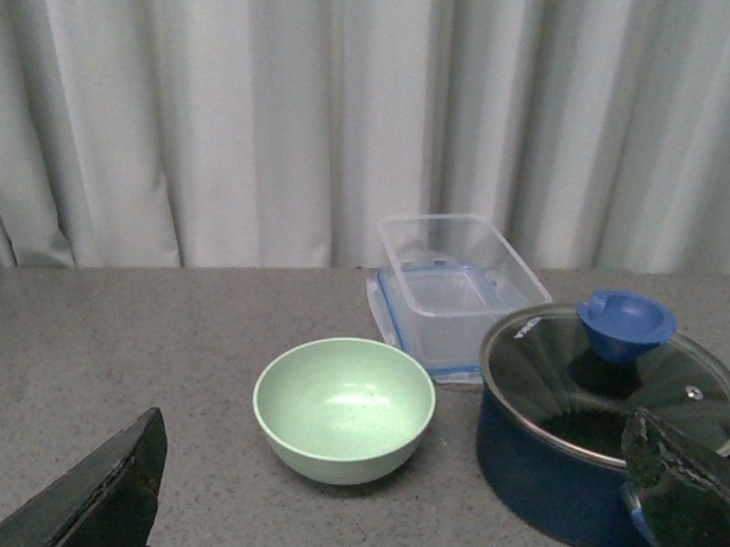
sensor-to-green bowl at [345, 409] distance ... 456 mm
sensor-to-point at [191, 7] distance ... 548 mm
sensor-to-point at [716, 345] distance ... 576 mm
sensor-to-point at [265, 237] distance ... 668 mm
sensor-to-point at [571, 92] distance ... 627 mm
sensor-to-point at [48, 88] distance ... 598 mm
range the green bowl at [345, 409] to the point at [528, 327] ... 161 mm
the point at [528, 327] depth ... 403 mm
